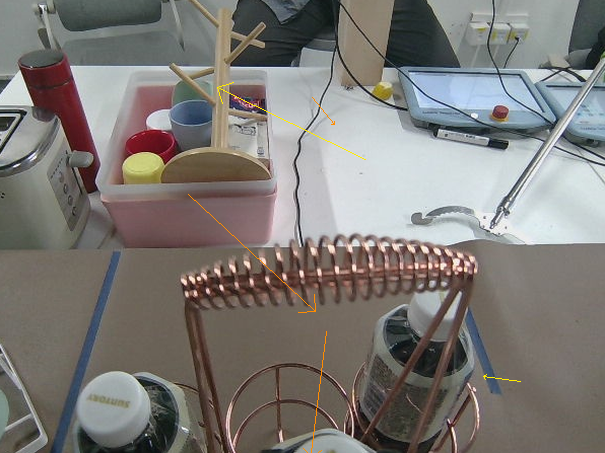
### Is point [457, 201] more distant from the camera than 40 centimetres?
Yes.

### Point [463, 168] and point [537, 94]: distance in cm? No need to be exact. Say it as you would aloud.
Thirty-one centimetres.

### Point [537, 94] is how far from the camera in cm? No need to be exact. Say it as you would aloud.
One hundred two centimetres.

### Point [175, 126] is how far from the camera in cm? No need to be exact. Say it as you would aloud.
Seventy-three centimetres.

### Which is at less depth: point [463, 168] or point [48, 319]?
Point [48, 319].

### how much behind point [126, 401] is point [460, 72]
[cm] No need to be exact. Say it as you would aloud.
Eighty-six centimetres.

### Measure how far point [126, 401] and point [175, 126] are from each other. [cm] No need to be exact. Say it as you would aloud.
Fifty-seven centimetres.

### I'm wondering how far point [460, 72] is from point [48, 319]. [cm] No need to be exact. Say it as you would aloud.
Ninety-seven centimetres.

